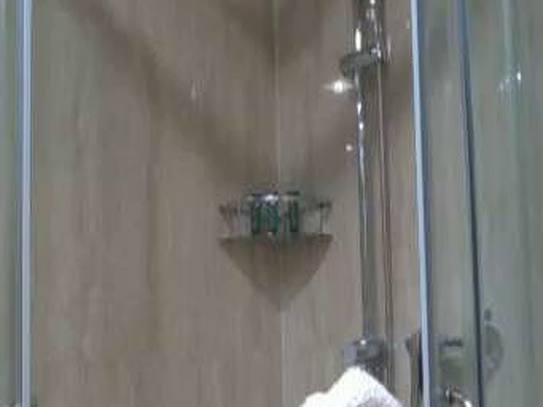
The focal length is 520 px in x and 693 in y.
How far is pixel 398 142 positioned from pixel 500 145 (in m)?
0.506

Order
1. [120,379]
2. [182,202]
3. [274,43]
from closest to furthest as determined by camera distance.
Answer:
[120,379] → [182,202] → [274,43]

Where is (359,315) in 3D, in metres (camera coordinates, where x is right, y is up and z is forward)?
(0.231, -0.221, 1.318)

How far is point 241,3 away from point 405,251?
2.531ft

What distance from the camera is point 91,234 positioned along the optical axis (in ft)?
4.037

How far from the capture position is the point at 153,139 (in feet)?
4.473

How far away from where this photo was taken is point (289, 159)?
1.591 m

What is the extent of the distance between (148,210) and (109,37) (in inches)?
12.97

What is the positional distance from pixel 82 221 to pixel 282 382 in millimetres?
668

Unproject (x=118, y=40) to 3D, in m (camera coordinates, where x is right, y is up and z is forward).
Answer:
(-0.375, 0.300, 1.331)

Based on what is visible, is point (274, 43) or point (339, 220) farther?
point (274, 43)

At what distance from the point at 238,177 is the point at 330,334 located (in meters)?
0.437

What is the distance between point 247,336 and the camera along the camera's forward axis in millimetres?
1473

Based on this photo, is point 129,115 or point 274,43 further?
point 274,43

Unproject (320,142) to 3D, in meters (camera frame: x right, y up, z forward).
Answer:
(0.145, 0.130, 1.483)

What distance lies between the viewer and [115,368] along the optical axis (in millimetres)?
1226

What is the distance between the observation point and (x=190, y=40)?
146.7 cm

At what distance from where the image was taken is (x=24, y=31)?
73.9 centimetres

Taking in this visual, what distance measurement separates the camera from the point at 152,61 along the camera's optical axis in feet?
4.541

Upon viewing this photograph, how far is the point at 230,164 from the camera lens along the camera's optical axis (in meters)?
1.512

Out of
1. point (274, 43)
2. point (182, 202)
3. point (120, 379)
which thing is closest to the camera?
point (120, 379)

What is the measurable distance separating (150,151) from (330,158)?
1.589ft
